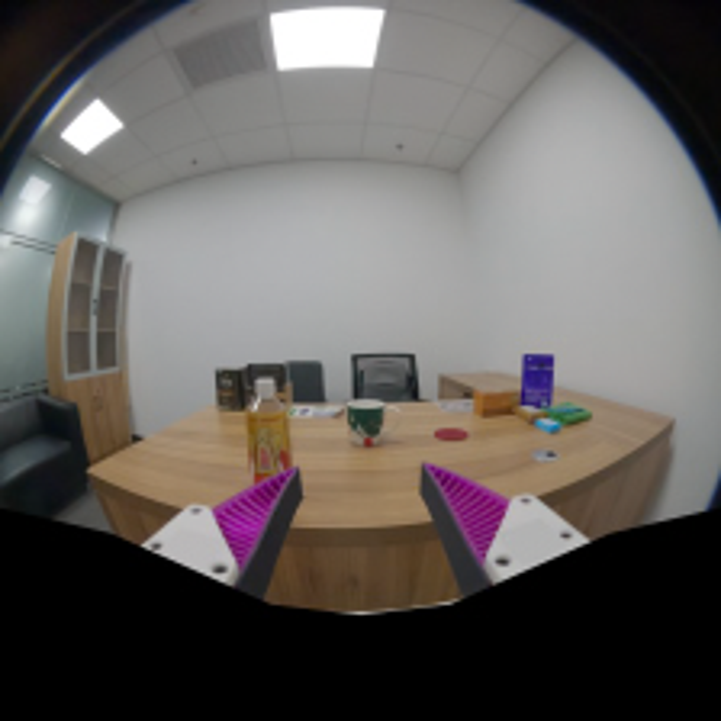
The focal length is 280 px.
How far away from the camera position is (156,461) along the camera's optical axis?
0.427m

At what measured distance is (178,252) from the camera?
187.9 centimetres

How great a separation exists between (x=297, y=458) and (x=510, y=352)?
64.04 inches

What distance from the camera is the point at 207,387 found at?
1.984 meters

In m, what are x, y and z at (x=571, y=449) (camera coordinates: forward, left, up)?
(0.479, -0.475, -0.205)

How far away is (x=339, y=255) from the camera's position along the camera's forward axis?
204.6cm

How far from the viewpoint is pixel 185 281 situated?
1.907 meters

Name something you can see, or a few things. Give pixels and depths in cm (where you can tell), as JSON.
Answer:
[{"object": "purple box", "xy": [539, 381], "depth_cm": 81.1}, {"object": "clear bottle", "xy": [271, 426]}, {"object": "counter", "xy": [355, 461], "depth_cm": 53.1}, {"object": "wooden cabinet", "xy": [94, 349]}, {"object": "dark green cup", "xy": [368, 420], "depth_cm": 61.2}]

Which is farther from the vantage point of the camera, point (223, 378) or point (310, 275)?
point (310, 275)

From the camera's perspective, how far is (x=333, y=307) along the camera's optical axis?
6.774ft

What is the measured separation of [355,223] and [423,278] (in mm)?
692

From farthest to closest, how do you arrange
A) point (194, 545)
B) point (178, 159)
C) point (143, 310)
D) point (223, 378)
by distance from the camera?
1. point (143, 310)
2. point (178, 159)
3. point (223, 378)
4. point (194, 545)

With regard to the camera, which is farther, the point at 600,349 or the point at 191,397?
the point at 191,397

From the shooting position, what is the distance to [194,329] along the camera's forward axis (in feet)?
6.384

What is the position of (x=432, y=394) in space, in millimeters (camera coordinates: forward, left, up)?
(2189, -564, -282)

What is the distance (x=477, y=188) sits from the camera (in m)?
1.815

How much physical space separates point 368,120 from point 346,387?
6.690ft

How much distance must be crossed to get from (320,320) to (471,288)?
126.8 cm
